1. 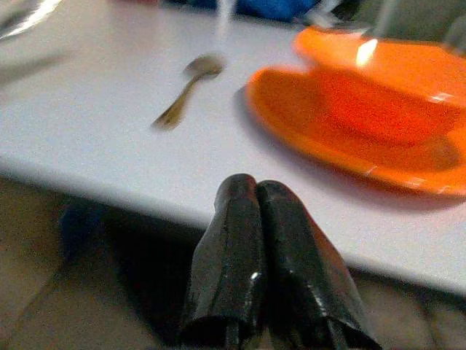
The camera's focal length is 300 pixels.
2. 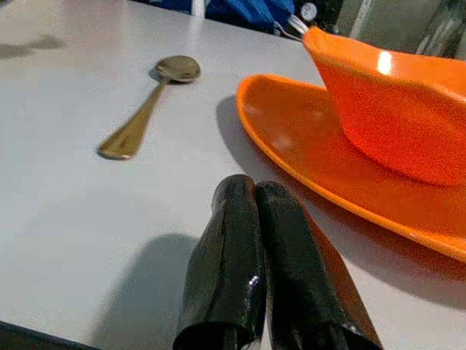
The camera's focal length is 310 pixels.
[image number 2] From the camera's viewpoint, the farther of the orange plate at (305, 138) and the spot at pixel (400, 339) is the orange plate at (305, 138).
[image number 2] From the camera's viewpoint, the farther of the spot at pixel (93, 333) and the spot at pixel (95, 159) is the spot at pixel (95, 159).
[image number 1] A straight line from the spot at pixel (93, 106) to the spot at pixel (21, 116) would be 53 millimeters long.
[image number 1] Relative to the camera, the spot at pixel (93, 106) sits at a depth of 251 millimeters.
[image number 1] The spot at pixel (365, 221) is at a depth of 170 millimeters.
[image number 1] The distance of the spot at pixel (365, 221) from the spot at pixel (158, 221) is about 118 millimeters.
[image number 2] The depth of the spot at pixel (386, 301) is 111 millimeters.
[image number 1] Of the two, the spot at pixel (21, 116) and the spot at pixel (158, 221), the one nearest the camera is the spot at pixel (158, 221).
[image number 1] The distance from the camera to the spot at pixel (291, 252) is 61 millimeters.
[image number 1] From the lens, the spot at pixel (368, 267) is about 144 millimeters away.
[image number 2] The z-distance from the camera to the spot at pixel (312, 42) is 203 millimeters.
